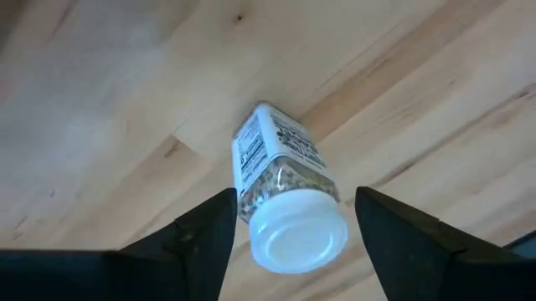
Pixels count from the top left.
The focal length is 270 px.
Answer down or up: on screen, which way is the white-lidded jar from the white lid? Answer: up
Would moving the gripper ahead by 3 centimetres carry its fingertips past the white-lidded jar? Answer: yes
